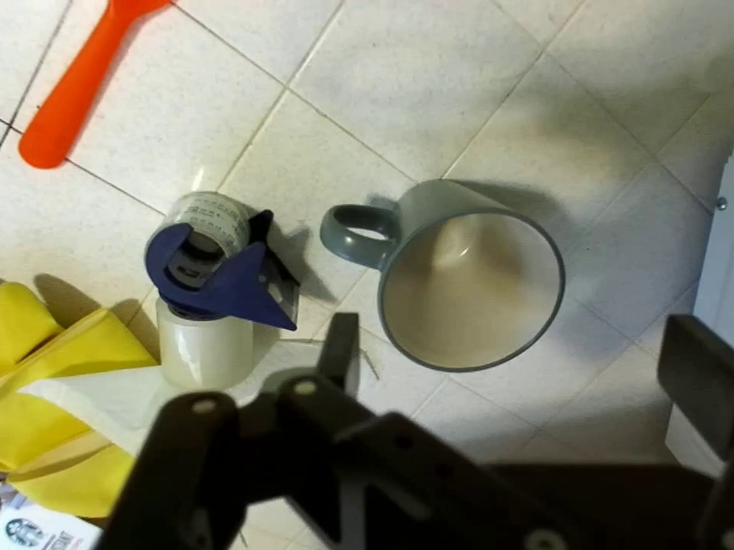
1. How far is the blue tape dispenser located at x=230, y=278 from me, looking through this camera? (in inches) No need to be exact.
roughly 13 inches
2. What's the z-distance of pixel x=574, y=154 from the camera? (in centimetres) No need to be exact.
roughly 36 centimetres
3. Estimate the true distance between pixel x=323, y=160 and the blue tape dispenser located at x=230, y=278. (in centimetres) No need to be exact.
roughly 9 centimetres
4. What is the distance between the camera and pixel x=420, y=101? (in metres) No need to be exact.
roughly 0.33 metres
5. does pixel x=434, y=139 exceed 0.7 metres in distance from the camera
no
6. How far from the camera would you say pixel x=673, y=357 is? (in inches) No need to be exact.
roughly 6 inches
